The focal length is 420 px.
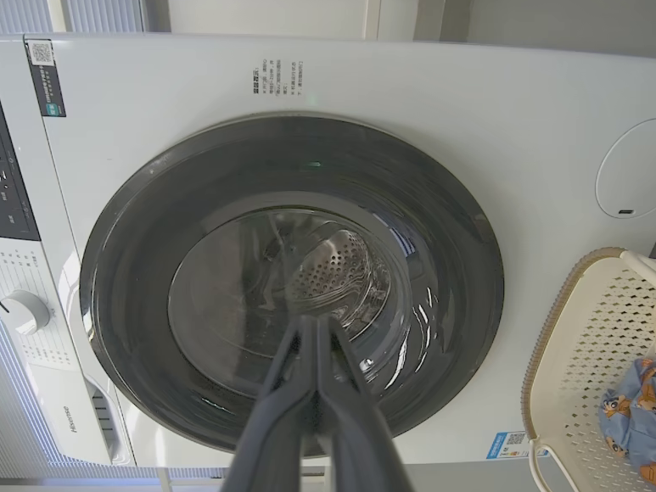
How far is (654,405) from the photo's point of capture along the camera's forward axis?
0.469 metres

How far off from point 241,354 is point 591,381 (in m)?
0.460

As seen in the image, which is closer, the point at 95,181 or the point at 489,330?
the point at 95,181

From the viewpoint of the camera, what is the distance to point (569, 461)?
1.688ft

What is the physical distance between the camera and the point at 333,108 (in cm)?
39.7

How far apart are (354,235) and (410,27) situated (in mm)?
920

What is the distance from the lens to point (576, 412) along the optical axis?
55.5 centimetres

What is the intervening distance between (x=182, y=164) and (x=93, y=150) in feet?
0.348

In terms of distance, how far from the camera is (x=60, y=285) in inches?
17.70

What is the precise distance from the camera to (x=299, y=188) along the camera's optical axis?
1.316 feet

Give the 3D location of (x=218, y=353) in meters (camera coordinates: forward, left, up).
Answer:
(0.547, 0.146, -0.142)

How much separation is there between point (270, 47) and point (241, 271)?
0.259m

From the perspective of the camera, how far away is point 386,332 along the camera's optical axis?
556 millimetres

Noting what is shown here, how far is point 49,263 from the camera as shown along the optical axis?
1.428 feet

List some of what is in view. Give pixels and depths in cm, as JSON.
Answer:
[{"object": "knob", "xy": [23, 311], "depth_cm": 45.1}]

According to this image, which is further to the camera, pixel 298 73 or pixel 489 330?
pixel 489 330

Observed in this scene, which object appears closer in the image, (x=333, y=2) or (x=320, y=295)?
(x=320, y=295)

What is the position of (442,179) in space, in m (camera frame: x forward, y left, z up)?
(0.395, -0.104, 0.061)
